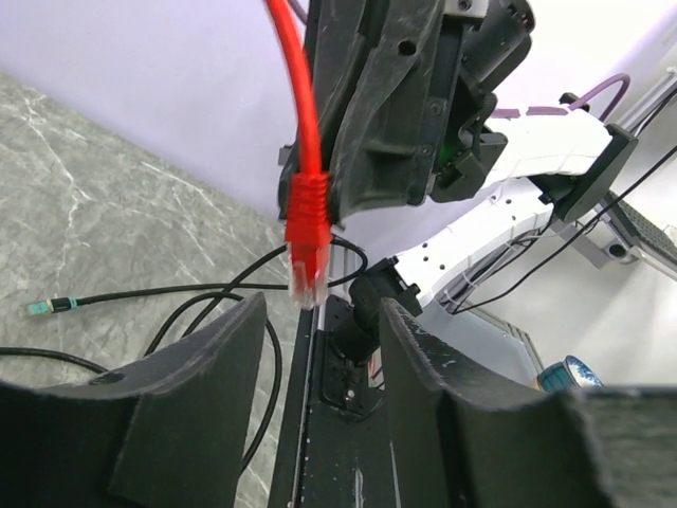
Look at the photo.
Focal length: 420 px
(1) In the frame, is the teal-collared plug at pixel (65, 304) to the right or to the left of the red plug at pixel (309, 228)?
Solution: left
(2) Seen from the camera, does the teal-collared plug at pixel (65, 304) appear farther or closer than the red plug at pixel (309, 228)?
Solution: farther
